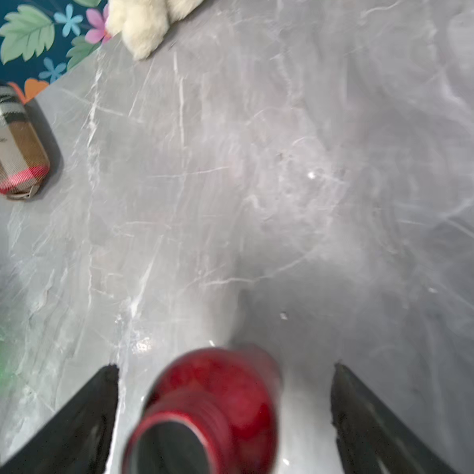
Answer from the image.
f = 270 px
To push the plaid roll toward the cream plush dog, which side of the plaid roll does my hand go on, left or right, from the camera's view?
left
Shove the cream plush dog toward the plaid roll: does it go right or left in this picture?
left
